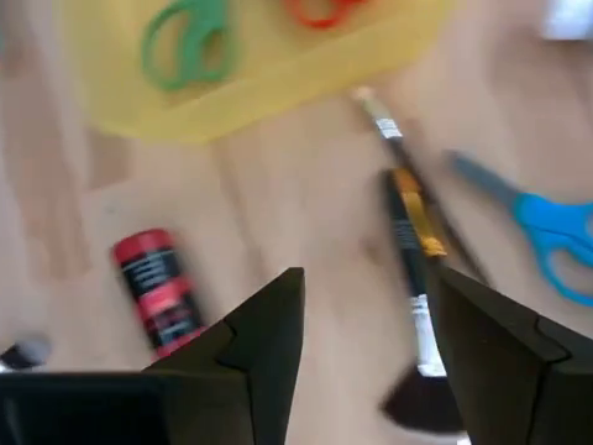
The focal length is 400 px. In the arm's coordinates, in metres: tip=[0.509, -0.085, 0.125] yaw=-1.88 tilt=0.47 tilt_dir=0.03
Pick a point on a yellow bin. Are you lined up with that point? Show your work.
Yellow bin: at (302, 62)
Where the gripper would land: (390, 270)
Offset right in the image ≈ -0.038 m
Offset up in the image ≈ 0.097 m
Image right, in the arm's axes = (cos(yaw), sin(yaw)) = (cos(-1.88), sin(-1.88)) = (-0.304, -0.953)
Image up, in the arm's axes = (-sin(yaw), cos(yaw)) = (0.953, -0.304)
Move = offset right × image right + offset up × image up = -0.038 × (-0.304, -0.953) + 0.097 × (0.953, -0.304) = (0.104, 0.007) m
Target = tip + move = (0.509, -0.085) + (0.104, 0.007) = (0.613, -0.078) m
Length of the move = √(0.104² + 0.007²) = 0.104 m
Lined up (within 0.02 m)? 0.104 ≥ 0.02, so no
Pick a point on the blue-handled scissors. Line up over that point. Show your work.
Blue-handled scissors: at (554, 223)
Where the gripper would land: (390, 270)
Offset right in the image ≈ 0.088 m
Offset up in the image ≈ 0.027 m
Image right, in the arm's axes = (cos(yaw), sin(yaw)) = (cos(-1.88), sin(-1.88)) = (-0.304, -0.953)
Image up, in the arm's axes = (-sin(yaw), cos(yaw)) = (0.953, -0.304)
Move = offset right × image right + offset up × image up = 0.088 × (-0.304, -0.953) + 0.027 × (0.953, -0.304) = (-0.001, -0.092) m
Target = tip + move = (0.509, -0.085) + (-0.001, -0.092) = (0.508, -0.177) m
Length of the move = √((-0.001)² + (-0.092)²) = 0.092 m
Lined up before the move (within 0.02 m)? 0.092 ≥ 0.02, so no
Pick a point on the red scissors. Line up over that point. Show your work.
Red scissors: at (331, 19)
Where the gripper would land: (390, 270)
Offset right in the image ≈ -0.034 m
Offset up in the image ≈ 0.149 m
Image right, in the arm's axes = (cos(yaw), sin(yaw)) = (cos(-1.88), sin(-1.88)) = (-0.304, -0.953)
Image up, in the arm's axes = (-sin(yaw), cos(yaw)) = (0.953, -0.304)
Move = offset right × image right + offset up × image up = -0.034 × (-0.304, -0.953) + 0.149 × (0.953, -0.304) = (0.152, -0.013) m
Target = tip + move = (0.509, -0.085) + (0.152, -0.013) = (0.661, -0.098) m
Length of the move = √(0.152² + (-0.013)²) = 0.153 m
Lined up before the move (within 0.02 m)? 0.153 ≥ 0.02, so no
